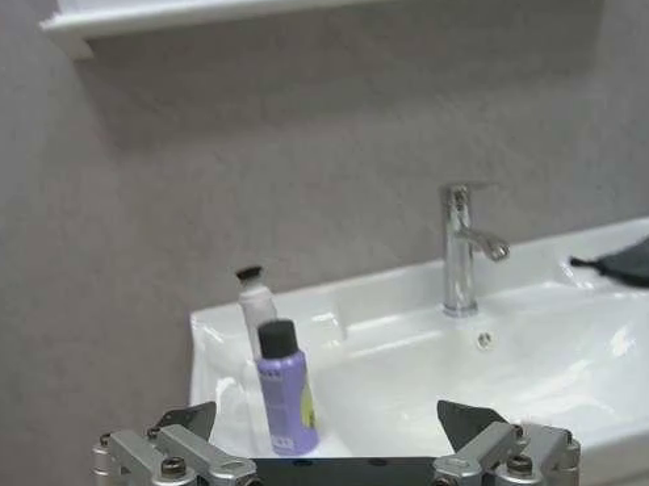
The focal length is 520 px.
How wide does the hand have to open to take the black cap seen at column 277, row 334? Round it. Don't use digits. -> Three centimetres.
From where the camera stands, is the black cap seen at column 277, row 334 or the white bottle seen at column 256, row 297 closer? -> The black cap.
